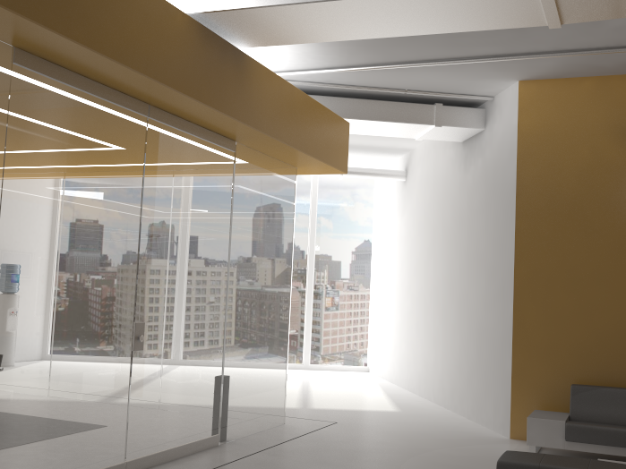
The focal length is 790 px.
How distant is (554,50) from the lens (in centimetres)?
894

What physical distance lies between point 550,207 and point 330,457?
420cm

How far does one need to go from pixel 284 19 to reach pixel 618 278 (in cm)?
527

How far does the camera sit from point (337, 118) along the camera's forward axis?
10.3 meters

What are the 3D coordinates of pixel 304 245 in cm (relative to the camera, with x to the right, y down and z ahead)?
(-20, 25, 1781)

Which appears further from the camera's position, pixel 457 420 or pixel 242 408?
pixel 457 420

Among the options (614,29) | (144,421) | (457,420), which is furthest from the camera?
(457,420)

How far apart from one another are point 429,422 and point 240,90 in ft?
18.3

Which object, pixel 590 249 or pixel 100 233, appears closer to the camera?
pixel 100 233

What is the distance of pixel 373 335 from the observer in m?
17.6

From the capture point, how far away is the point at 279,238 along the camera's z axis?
984 centimetres

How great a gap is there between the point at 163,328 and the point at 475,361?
210 inches

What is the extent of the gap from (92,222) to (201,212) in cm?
176

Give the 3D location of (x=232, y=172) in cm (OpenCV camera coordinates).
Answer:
(-88, -68, 866)

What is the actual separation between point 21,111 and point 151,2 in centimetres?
141

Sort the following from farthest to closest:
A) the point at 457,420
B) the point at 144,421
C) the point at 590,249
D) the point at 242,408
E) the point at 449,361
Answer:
the point at 449,361
the point at 457,420
the point at 590,249
the point at 242,408
the point at 144,421

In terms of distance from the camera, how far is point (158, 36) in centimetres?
635

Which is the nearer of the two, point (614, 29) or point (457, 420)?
point (614, 29)

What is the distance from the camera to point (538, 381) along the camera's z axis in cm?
978

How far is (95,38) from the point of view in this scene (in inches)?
221

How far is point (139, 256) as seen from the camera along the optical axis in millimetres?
7036

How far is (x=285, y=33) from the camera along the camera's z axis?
289 inches

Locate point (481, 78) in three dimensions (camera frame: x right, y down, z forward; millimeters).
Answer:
(2145, -1993, 10156)
